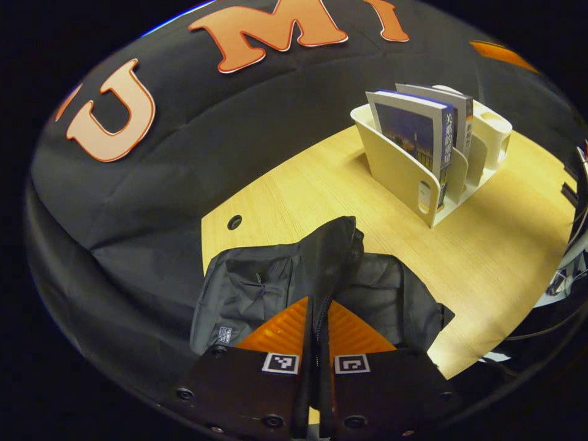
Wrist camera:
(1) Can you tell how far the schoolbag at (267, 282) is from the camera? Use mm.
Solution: about 339 mm
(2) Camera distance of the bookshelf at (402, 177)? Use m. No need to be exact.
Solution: about 0.32 m
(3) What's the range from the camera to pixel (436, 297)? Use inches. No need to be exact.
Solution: about 9 in
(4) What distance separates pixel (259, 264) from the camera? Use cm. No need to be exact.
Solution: about 37 cm
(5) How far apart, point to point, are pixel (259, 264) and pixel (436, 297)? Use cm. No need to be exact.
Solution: about 33 cm
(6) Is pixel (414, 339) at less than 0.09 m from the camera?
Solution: no
